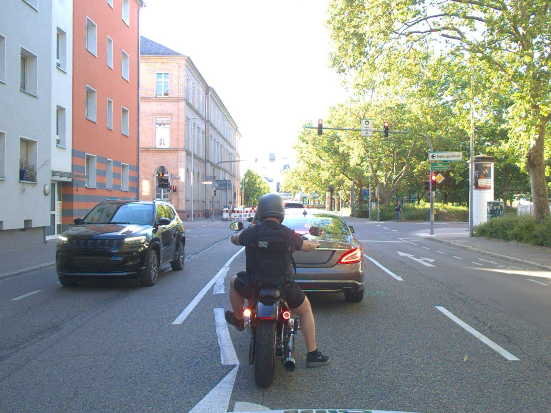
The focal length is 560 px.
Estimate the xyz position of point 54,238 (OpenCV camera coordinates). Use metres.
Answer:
(-8.36, 1.14, 21.45)

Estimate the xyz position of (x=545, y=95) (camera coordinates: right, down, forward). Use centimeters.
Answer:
(935, -367, 1890)

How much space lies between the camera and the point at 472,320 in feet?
24.5

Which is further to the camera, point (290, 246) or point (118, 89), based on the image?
point (118, 89)

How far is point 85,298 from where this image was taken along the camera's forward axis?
9488mm

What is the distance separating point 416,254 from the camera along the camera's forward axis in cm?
1765

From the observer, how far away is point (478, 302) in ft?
29.6

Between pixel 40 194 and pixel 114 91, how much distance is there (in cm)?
951

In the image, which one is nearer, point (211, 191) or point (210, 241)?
point (210, 241)

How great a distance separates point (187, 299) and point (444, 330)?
425 cm

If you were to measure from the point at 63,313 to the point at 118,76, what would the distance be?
70.6ft

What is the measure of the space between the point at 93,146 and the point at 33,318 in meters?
17.7

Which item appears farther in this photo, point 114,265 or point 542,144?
point 542,144

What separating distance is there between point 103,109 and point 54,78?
5.14m

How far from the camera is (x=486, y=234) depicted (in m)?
24.8

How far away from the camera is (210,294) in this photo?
31.7ft

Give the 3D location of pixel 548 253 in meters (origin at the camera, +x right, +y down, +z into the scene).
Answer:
(8.52, 1.41, 17.02)

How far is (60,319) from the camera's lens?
787 centimetres

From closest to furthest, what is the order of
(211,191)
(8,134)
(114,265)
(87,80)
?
(114,265) → (8,134) → (87,80) → (211,191)

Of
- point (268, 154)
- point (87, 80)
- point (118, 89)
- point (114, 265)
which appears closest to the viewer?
point (114, 265)

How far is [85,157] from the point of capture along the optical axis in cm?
2345

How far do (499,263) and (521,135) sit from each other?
8.38 m

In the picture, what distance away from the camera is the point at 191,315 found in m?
7.91
